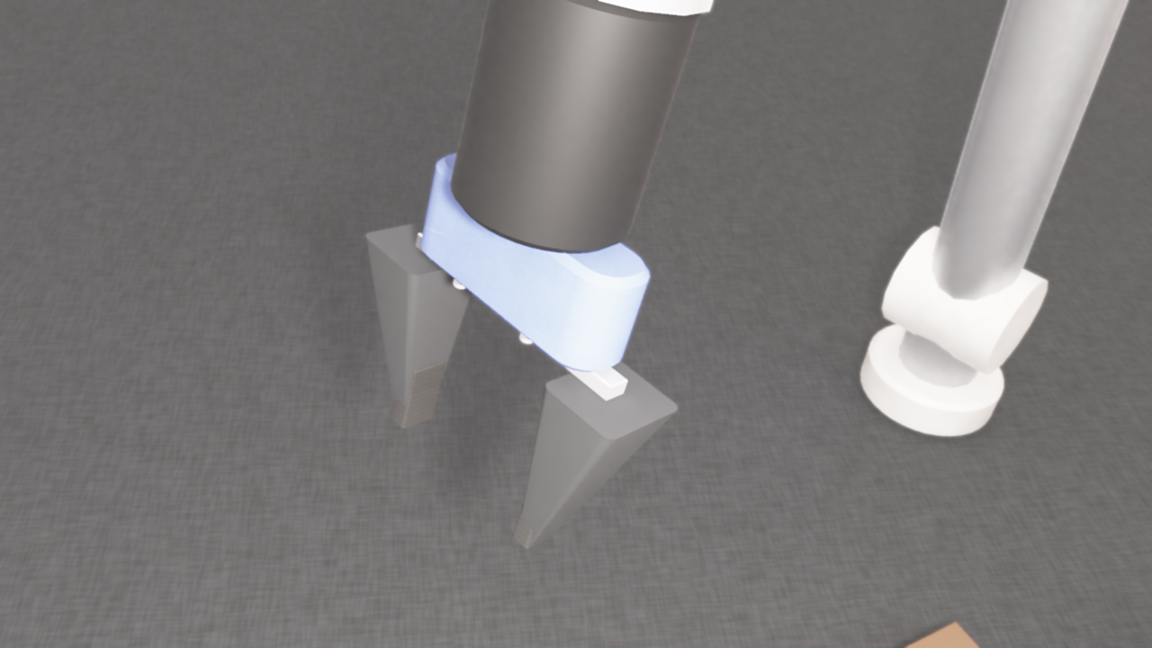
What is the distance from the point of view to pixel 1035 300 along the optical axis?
0.755 meters

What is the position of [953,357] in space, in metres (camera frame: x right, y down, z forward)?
(0.293, 0.026, 0.777)

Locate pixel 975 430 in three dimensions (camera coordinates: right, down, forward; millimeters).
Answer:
(321, 86, 806)

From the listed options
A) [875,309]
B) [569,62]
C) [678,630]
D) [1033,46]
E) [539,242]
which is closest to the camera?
[569,62]

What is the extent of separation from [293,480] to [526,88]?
510 millimetres

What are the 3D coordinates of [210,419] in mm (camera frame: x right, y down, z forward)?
(-273, 72, 749)

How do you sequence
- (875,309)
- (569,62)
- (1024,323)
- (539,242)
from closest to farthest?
(569,62) < (539,242) < (1024,323) < (875,309)

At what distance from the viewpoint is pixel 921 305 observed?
761mm

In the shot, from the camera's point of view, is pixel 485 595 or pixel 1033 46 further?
pixel 485 595

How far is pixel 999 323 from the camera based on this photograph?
2.381 feet

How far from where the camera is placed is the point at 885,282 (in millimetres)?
962

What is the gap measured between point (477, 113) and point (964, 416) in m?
0.615

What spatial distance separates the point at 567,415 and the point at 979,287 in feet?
1.696

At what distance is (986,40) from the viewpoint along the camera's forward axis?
145.5 centimetres

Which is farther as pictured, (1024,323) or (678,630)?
(1024,323)

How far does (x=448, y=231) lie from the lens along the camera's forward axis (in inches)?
12.99

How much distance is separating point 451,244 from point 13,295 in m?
0.665

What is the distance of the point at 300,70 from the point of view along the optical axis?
119.6cm

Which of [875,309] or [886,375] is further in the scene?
[875,309]

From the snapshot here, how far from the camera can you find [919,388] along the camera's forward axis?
0.793 m

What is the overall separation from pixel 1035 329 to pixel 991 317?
229 millimetres

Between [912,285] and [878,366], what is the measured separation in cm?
8.1

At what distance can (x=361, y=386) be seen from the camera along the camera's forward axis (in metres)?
0.790
